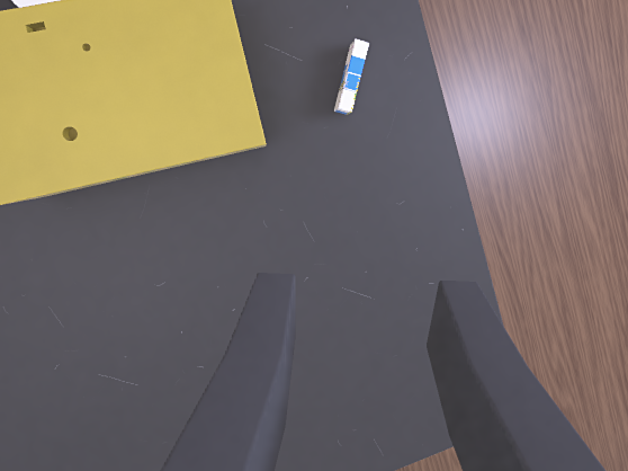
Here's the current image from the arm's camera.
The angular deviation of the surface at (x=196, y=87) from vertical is 90°.
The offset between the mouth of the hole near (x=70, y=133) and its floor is 9 mm.
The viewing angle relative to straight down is 13°.
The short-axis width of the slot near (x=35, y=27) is 5 mm.
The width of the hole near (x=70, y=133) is 9 mm.
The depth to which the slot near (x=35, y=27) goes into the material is 9 mm.
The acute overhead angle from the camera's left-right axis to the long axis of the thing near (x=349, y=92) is 76°.
